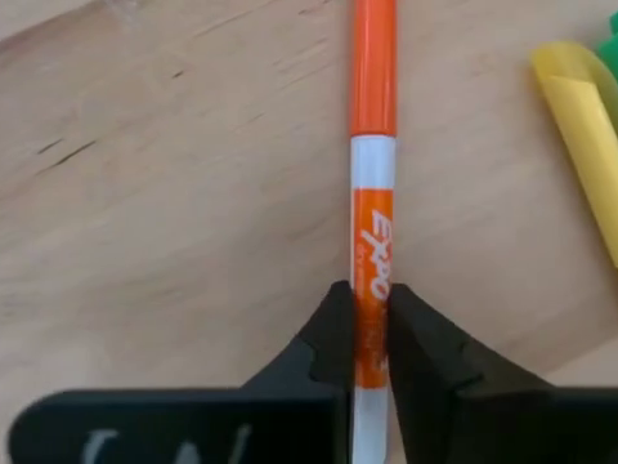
Question: what is distance of the yellow marker @ x=613, y=208 to the camera
Tell me briefly.
Answer: The camera is 8.3 cm from the yellow marker @ x=613, y=208.

Question: Work out how far the orange marker @ x=370, y=193 is from the camera's viewpoint. Tell me briefly.
Answer: Somewhere near 8.9 cm.

Question: How far into the scene is the surface at x=168, y=111, counting from the camera? Tell me briefly.
Answer: Its depth is about 9.0 cm.

Question: How far off is the yellow marker @ x=613, y=208 from the orange marker @ x=370, y=193? Tell me briefly.
Answer: roughly 5.1 cm

Question: Give the depth of the surface at x=559, y=134 relative to the camera. Tell me briefly.
Answer: The camera is 8.6 cm from the surface at x=559, y=134.

Question: The surface at x=156, y=328 — depth? Tell me briefly.
Answer: The surface at x=156, y=328 sits about 9.5 cm away.

